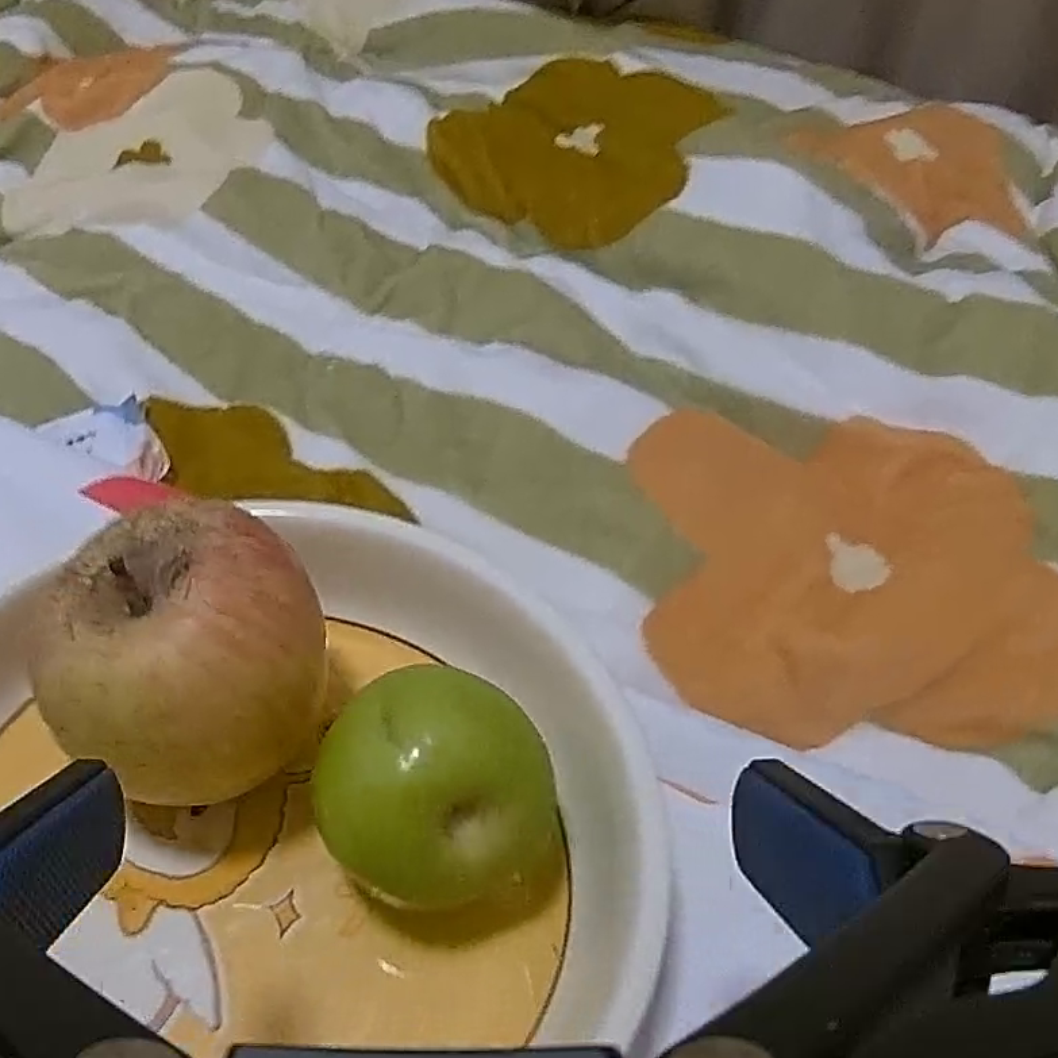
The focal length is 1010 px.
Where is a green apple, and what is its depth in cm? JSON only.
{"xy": [431, 785], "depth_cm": 20.3}
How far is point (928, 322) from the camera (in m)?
0.607
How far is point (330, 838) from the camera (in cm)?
21.3
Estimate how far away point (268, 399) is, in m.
0.674
